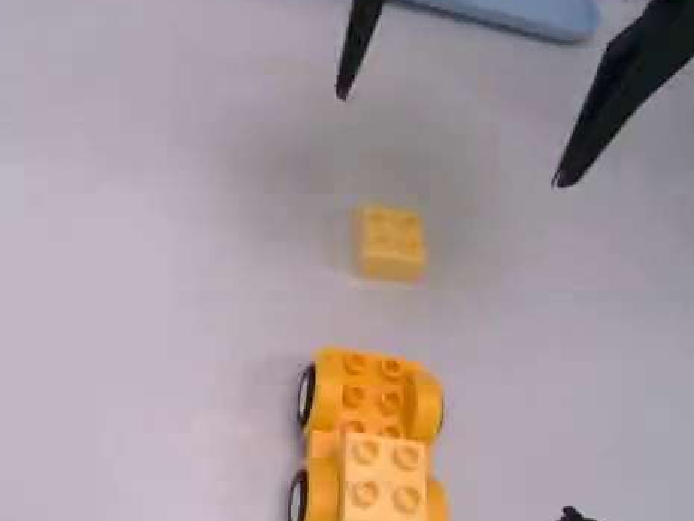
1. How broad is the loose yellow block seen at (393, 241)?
About 1.4 inches
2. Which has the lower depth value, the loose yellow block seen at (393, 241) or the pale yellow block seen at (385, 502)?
The pale yellow block
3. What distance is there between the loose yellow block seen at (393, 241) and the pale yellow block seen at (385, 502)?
About 5.8 inches
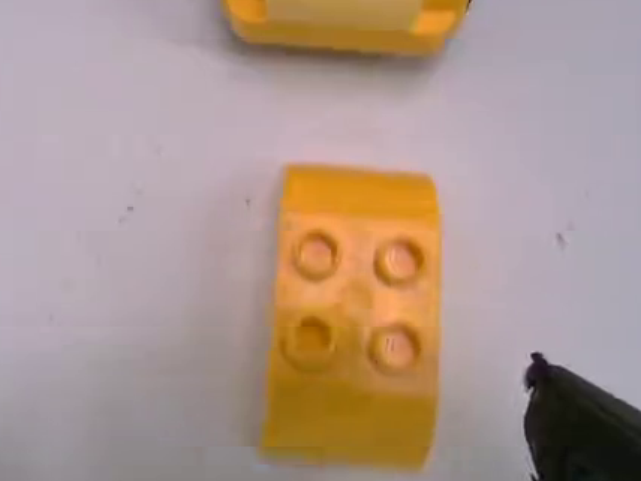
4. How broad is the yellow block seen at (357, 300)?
About 1.2 inches
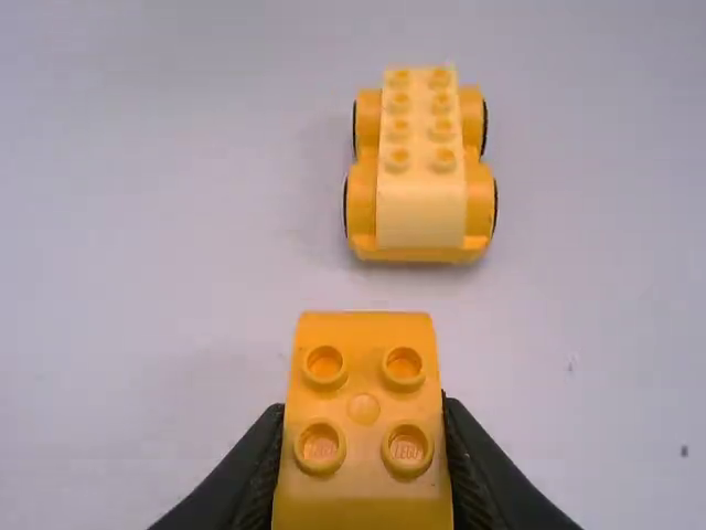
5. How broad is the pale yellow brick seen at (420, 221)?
About 1.2 inches
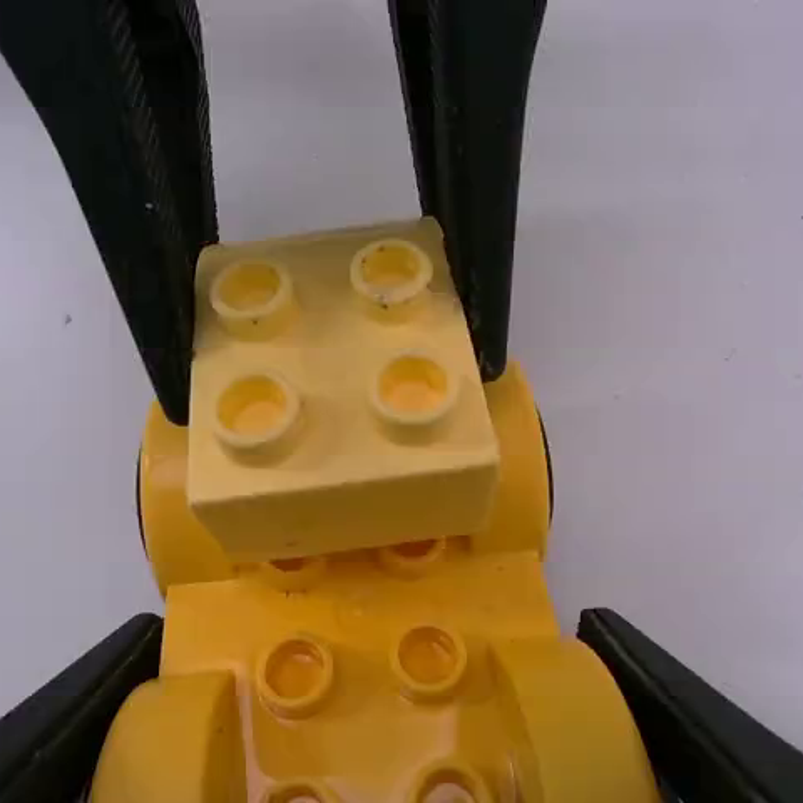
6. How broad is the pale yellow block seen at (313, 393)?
About 1.3 inches
